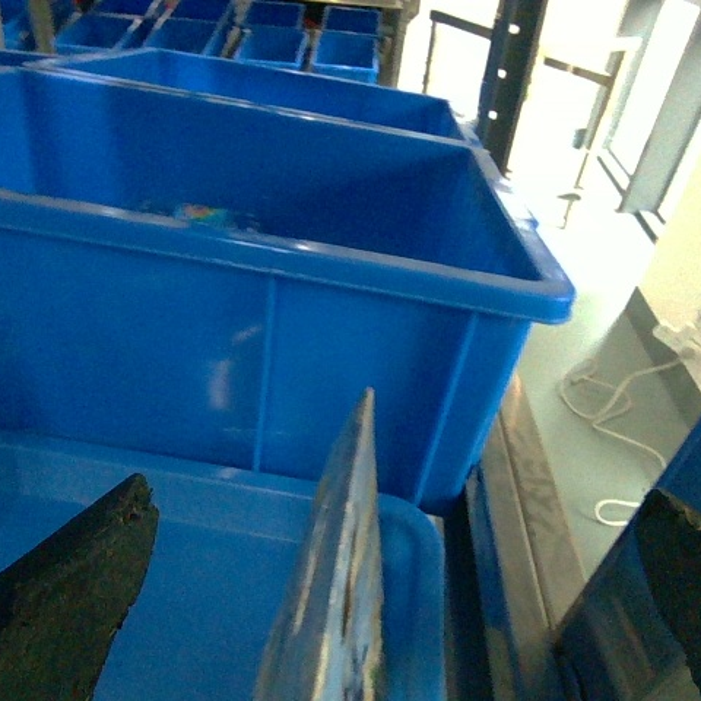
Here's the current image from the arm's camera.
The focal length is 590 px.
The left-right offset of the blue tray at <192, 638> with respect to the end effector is 0.088 meters to the left.
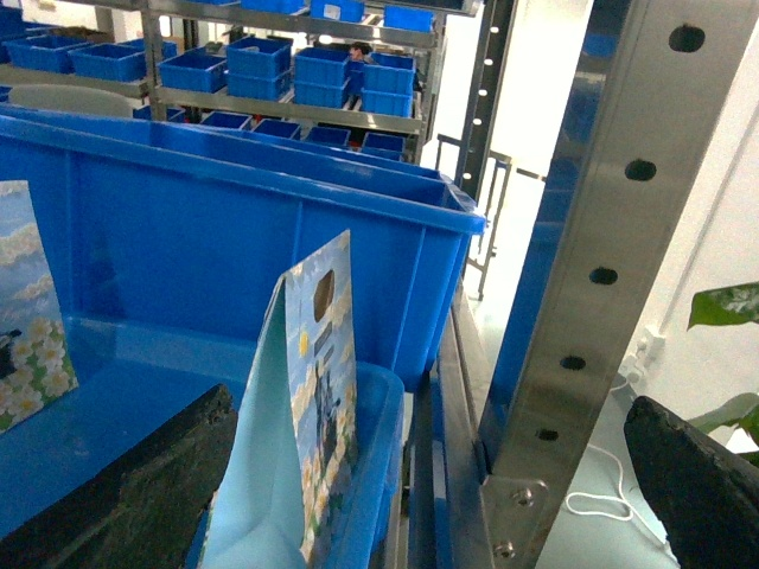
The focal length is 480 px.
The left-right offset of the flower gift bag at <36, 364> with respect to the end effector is 0.260 meters to the left.
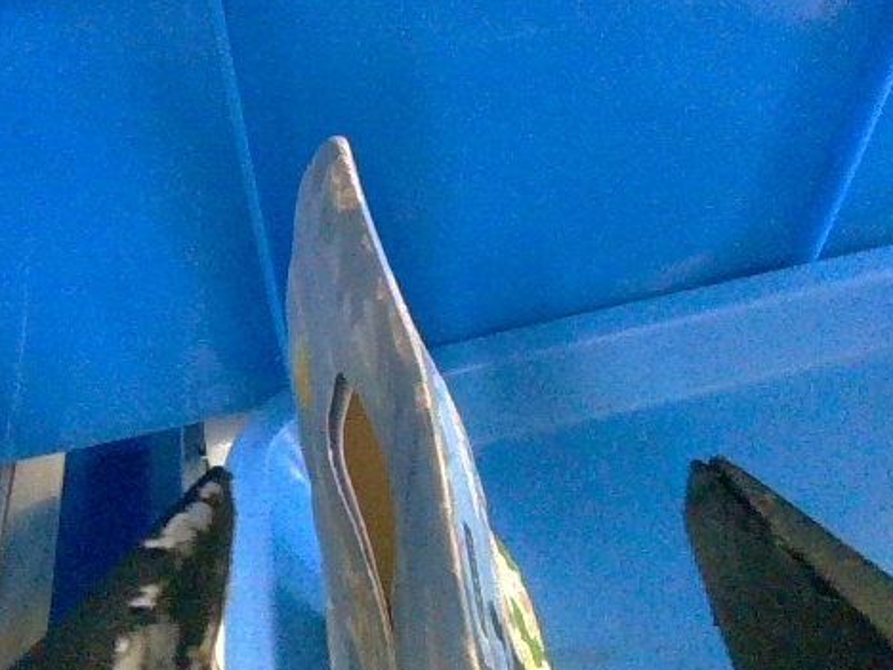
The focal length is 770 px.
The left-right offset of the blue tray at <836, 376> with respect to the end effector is 0.147 meters to the right.
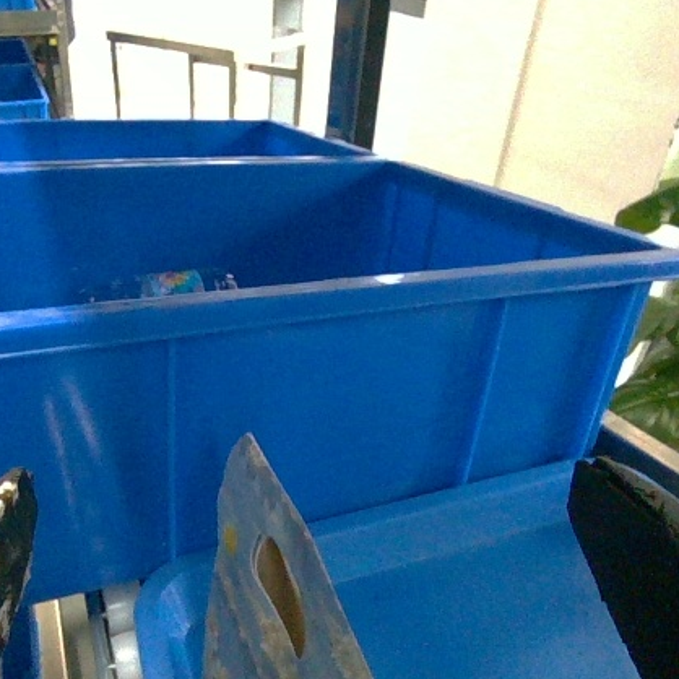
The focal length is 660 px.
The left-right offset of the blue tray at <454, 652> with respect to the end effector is 0.097 meters to the right.
